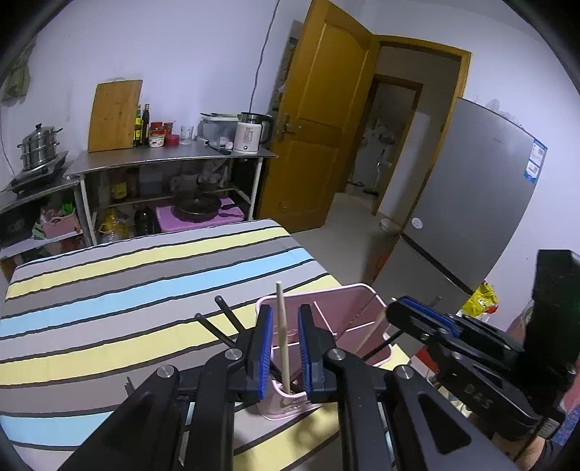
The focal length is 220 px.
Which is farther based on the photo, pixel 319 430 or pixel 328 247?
pixel 328 247

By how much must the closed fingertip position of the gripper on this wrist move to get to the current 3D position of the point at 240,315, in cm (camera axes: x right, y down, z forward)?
(-7.7, 6.7, 22.3)

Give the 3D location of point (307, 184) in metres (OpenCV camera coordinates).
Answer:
(0.164, -0.555, 1.726)

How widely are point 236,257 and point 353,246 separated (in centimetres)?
178.2

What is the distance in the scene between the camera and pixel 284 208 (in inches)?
68.21

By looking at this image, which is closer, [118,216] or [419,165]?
[118,216]

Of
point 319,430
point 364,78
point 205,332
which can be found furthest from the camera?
point 364,78

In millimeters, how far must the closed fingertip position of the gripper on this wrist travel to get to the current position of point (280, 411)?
173

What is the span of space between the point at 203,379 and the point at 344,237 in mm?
2195

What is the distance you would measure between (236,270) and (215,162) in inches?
44.26

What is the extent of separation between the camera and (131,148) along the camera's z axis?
95.9 centimetres

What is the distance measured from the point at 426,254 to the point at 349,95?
4.349 feet

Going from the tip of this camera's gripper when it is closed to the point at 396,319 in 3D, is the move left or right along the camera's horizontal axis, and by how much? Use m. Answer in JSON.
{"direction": "right", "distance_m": 0.081}

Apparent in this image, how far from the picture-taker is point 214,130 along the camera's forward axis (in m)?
1.172

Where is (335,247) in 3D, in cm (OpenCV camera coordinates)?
(43.4, -4.7, 196.9)

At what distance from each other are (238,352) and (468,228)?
1047 millimetres

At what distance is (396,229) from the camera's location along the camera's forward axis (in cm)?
253.8

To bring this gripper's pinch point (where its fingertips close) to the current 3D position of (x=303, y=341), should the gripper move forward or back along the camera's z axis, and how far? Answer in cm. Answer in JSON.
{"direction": "back", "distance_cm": 3.9}

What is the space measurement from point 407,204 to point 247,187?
83.23 inches

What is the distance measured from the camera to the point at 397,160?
2461mm

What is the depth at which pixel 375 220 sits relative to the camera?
2.815m

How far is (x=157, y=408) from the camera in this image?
0.047 meters

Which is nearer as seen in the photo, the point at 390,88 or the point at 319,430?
the point at 319,430

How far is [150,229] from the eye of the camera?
130.8 centimetres

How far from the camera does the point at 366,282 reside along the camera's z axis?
5.488 feet

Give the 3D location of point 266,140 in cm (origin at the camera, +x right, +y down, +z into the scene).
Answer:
(-11.7, -64.5, 114.9)

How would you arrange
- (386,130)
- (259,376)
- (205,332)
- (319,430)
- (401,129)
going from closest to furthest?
(259,376) < (319,430) < (205,332) < (401,129) < (386,130)
